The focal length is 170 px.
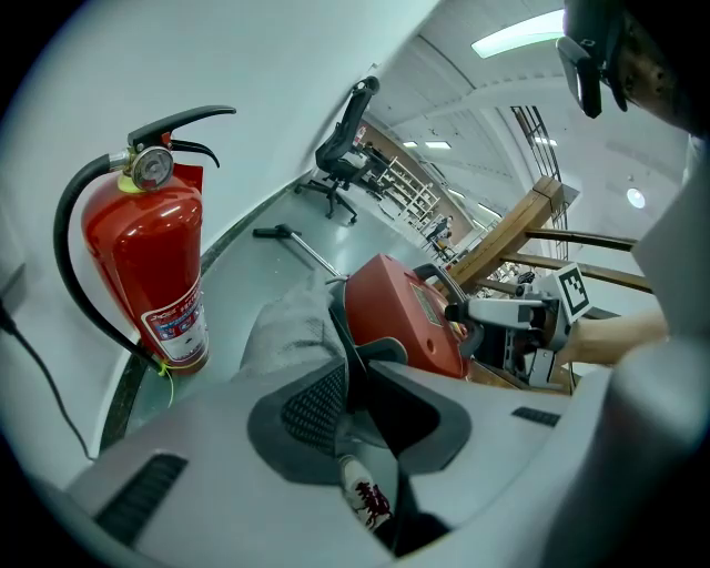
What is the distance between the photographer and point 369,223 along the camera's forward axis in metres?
2.118

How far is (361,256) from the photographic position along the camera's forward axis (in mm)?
1257

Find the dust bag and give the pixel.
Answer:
(283, 332)

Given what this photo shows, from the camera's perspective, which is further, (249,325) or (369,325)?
(249,325)

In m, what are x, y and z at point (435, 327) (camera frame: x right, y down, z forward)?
(0.086, 0.051, 0.164)

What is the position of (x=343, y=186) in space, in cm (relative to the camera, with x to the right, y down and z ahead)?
(-10.6, -91.2, 150.1)

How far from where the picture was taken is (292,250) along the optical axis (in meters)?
0.792

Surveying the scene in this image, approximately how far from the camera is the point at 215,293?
0.427m

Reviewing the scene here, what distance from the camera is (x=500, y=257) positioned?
2.630 ft

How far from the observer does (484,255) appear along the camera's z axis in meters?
0.845

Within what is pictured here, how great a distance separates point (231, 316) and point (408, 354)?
19.79 inches

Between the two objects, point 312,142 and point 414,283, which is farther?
point 312,142

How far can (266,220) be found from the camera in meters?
0.824

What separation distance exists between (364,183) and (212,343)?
145.5 centimetres

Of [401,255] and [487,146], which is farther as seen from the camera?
[487,146]

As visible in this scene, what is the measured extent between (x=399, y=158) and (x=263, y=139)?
19.561 feet

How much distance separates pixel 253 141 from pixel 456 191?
6431mm

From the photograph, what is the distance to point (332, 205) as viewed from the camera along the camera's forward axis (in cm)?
136.5
